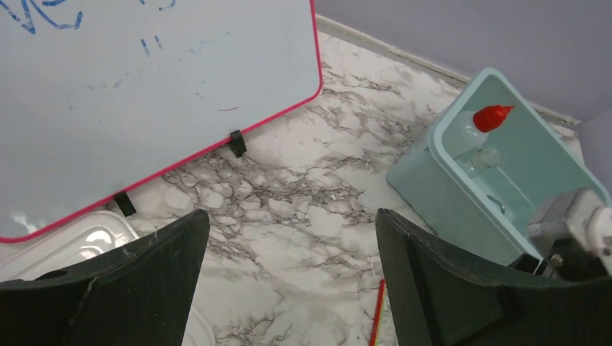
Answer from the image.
Is the spot at x=86, y=151 nearer than 25 in to the camera or not? Reply YES or NO. -> YES
Depth of the spot at x=481, y=21 from the viewer? Give it in inches. Tell me briefly. -> Somewhere near 22.1 in.
Depth reading at the spot at x=331, y=301? Give it in inches. Tell me briefly. -> Around 16.6 in.
What's the range from the camera to the spot at x=123, y=43? Give it in inches. Tell me briefly. -> Depth: 11.6 in.
Depth estimate for the spot at x=215, y=124, please. Give it in inches. Tell me briefly. -> I'd say 15.3 in.
The spot at x=399, y=121 — depth? Give it in inches. Tell me briefly. -> 22.3 in from the camera.
